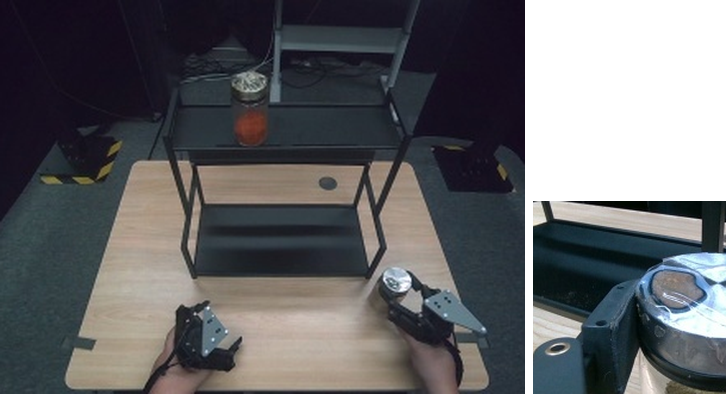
The distance of the spot at <631, 220> from the silver lid at <719, 311> is about 46.5 centimetres.
Of the spot at <588, 343> and the spot at <559, 225>, the one farther from the camera is the spot at <559, 225>.
The estimated distance from the spot at <559, 225> to the spot at <709, 307> is 47.1 centimetres.
From where the picture was taken, the silver lid at <719, 311> is about 7.2 centimetres away.
Between the spot at <588, 343> and the spot at <563, 315>, the distance is 20.7 centimetres.
Between the spot at <631, 220> and the spot at <714, 344>, the object deeper in the scene is the spot at <631, 220>.
In terms of distance to the camera, between the spot at <683, 223> and the spot at <563, 315> the larger belongs to the spot at <683, 223>.
The estimated distance from the spot at <683, 223> to the spot at <714, 344> is 44.5 centimetres.
